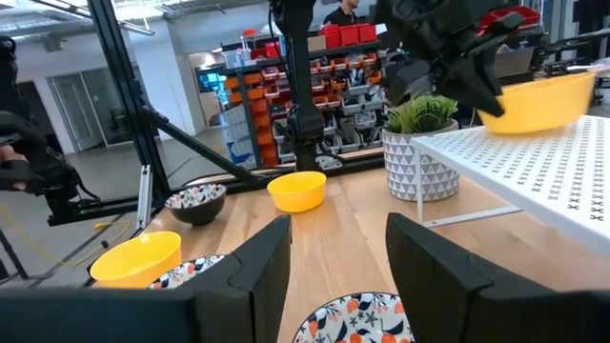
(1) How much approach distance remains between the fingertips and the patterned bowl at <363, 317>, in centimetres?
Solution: 11.0 centimetres
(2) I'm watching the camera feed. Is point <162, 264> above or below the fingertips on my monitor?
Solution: Below
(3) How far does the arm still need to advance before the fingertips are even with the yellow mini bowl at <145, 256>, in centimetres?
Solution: 29.4 centimetres
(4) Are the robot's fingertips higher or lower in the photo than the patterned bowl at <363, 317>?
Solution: Higher
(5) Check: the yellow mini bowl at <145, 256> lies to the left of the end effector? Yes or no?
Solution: Yes
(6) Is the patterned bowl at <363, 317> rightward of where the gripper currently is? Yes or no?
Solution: Yes
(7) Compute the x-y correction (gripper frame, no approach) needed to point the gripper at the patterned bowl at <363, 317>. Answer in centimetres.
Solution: 3.8 centimetres to the right, 15.5 centimetres down
